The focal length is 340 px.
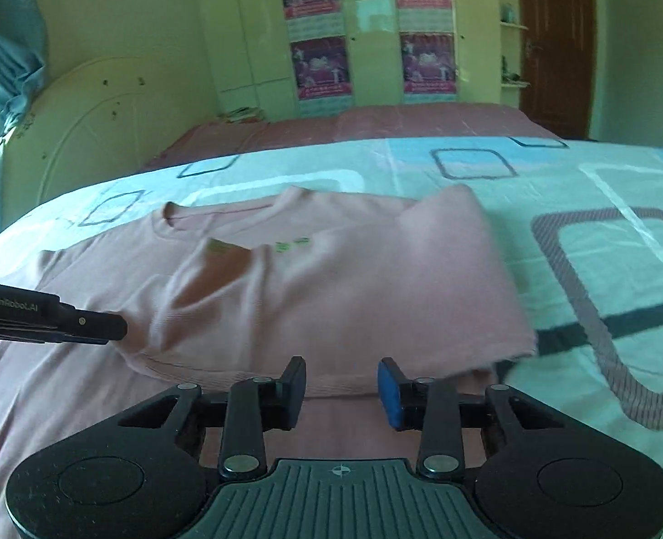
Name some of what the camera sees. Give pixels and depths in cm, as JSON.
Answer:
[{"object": "white headboard", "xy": [91, 128], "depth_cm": 105.7}, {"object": "brown door", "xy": [556, 46], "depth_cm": 199.6}, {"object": "pink blanket", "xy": [387, 124], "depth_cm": 140.3}, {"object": "light blue sheet", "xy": [592, 224], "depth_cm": 28.2}, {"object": "shirt", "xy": [342, 288], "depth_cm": 23.9}]

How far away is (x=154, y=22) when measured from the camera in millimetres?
1347

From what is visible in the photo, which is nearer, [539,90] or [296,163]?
[296,163]

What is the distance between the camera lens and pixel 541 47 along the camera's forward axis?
2.036 metres

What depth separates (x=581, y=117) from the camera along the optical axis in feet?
7.691

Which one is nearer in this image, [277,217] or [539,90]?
[277,217]

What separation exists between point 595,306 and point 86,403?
0.395 m

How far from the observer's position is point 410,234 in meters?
0.274

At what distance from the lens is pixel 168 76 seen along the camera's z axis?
1.574 metres

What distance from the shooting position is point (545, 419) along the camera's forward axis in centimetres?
6.6

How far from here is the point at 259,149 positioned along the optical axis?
4.979 feet

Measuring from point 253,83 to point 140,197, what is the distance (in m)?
2.100

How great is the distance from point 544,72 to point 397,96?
4.821 feet

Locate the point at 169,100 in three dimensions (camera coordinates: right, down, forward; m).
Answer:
(-0.928, -0.968, 1.614)

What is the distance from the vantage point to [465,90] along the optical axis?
2.071 metres

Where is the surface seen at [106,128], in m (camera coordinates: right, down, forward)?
(-0.973, -0.617, 1.143)

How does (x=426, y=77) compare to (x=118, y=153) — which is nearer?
(x=118, y=153)

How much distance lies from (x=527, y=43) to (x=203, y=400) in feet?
10.624
